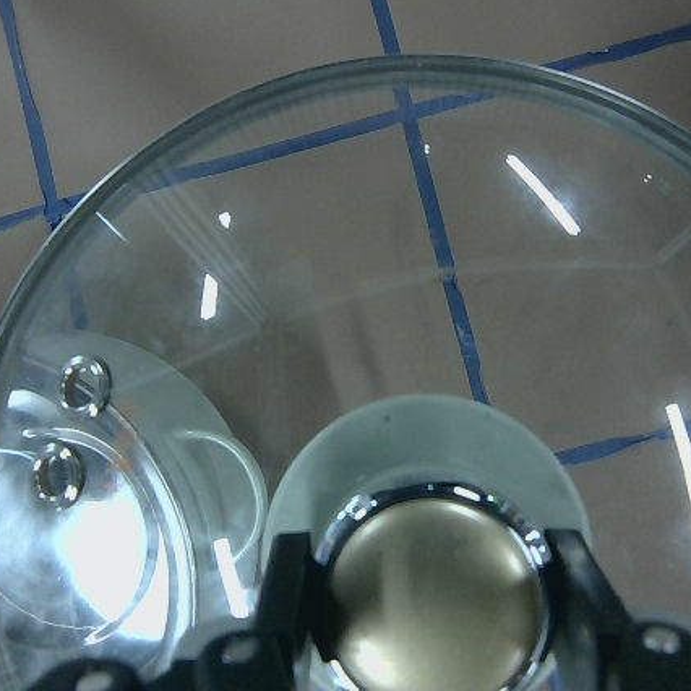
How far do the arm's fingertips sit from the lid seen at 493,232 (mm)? 324 mm.
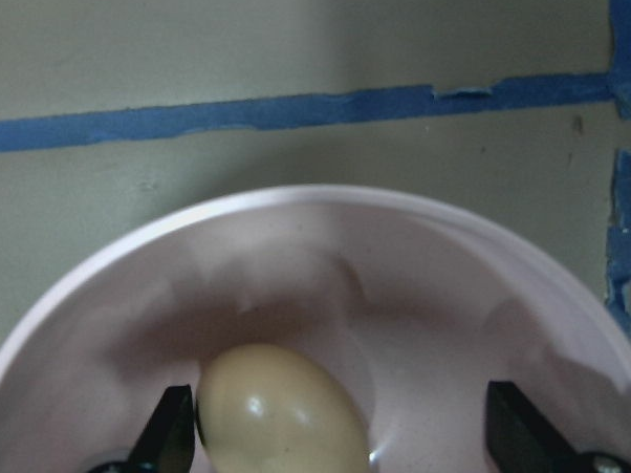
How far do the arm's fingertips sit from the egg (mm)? 32 mm.
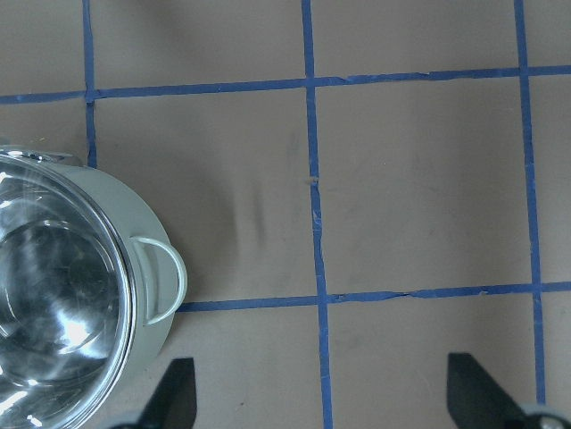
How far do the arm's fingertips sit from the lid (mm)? 343 mm.
